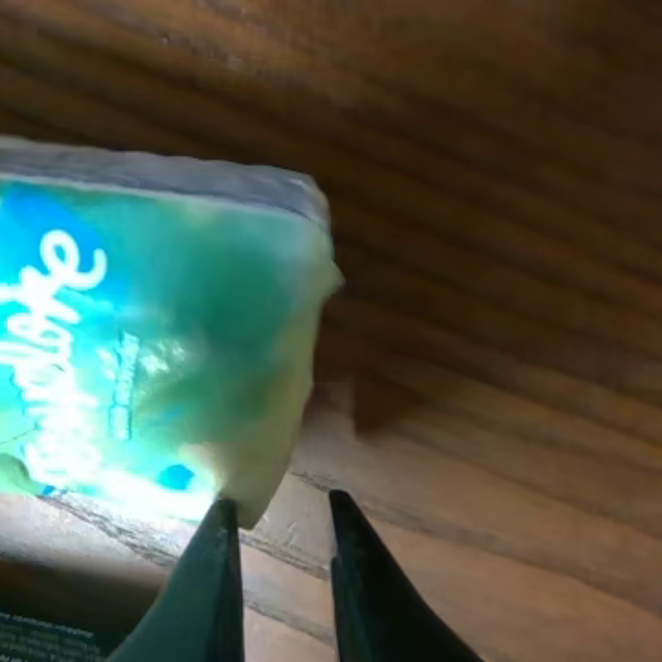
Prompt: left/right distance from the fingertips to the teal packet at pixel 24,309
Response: 32 millimetres left.

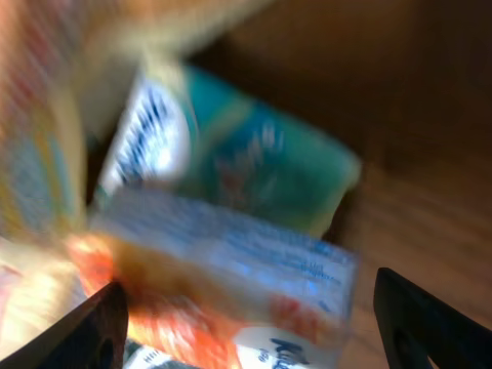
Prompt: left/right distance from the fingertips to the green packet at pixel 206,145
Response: 10 millimetres left.

